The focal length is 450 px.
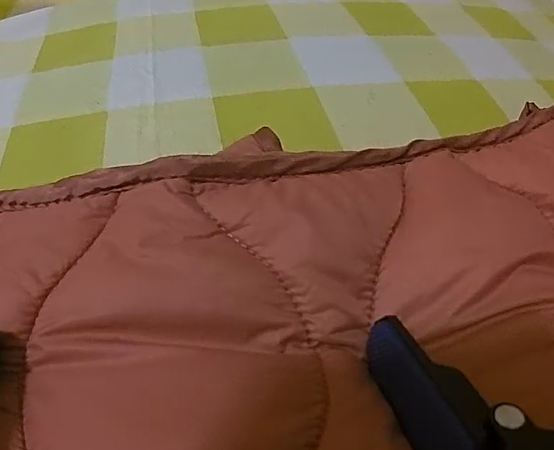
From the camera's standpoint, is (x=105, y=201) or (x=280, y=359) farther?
(x=105, y=201)

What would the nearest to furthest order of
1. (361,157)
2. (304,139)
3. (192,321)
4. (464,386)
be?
(464,386) < (192,321) < (361,157) < (304,139)

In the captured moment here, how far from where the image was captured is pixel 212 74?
0.824 ft

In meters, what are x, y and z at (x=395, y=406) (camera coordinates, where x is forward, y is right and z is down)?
(0.100, 0.030, 0.043)

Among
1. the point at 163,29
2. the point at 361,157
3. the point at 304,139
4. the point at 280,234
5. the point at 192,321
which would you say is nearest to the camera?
the point at 192,321

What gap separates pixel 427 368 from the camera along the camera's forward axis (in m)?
0.094

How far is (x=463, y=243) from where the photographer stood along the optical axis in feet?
0.428

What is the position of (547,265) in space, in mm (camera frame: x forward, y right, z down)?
(126, 89, 14)

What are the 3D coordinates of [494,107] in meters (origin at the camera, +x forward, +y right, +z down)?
(0.248, 0.138, -0.069)

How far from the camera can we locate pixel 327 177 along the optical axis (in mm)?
145

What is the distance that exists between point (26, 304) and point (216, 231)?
0.059 metres

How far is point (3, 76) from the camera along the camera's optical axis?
249 mm

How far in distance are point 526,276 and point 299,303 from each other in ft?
0.240

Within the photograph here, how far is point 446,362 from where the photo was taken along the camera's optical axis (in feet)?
0.366

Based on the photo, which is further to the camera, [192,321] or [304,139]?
[304,139]

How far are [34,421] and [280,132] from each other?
0.566 ft

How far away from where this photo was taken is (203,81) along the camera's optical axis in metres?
0.245

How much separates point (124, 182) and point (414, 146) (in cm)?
10.4

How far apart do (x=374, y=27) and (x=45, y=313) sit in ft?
0.945

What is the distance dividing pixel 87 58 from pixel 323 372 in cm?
25.2

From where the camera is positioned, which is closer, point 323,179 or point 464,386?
point 464,386

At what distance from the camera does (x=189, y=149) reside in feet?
0.689

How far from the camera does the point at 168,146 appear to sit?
0.691ft
